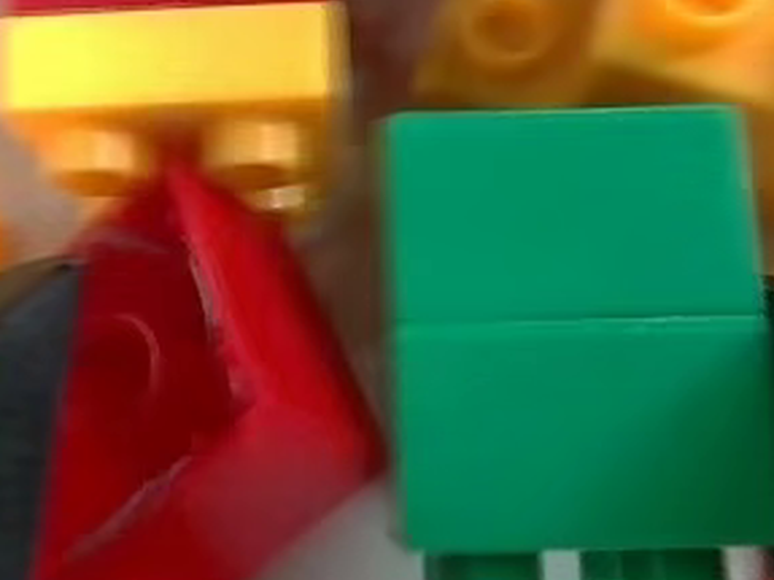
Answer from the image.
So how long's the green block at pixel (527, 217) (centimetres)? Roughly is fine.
3 cm
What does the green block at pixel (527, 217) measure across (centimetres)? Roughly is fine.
2 cm
